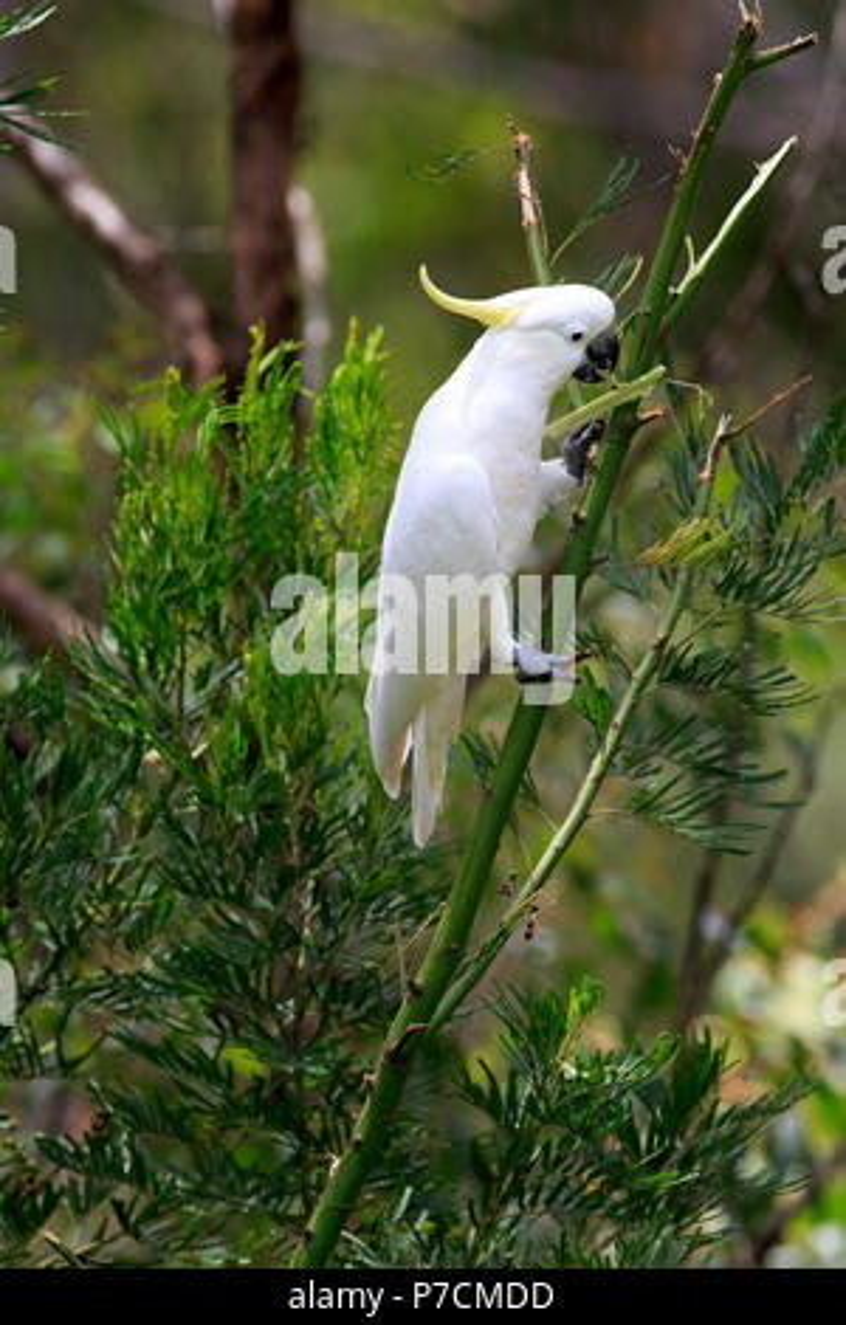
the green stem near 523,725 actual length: 98 centimetres.
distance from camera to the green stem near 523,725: 188 centimetres.
